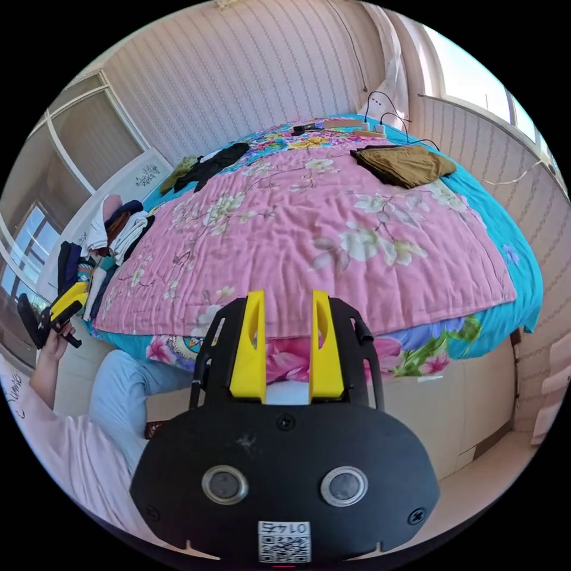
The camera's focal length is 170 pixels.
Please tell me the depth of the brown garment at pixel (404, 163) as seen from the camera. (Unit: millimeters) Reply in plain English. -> From the lens, the brown garment at pixel (404, 163) is about 333 mm away.
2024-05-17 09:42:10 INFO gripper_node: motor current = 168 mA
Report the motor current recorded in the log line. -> The logged motor current is 168 mA.
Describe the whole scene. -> A wide fisheye view shows a bedroom with a large bed covered in floral bedding, with folded clothes lying on it and a pile of clothing at its left side. A gripper with two yellow fingers is in the foreground, and a person at the left holds another black and yellow device. The walls have striped wallpaper, and light comes in through a window at the upper right.
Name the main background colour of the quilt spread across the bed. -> Pink
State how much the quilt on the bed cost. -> I can't tell what the quilt cost from a photo.
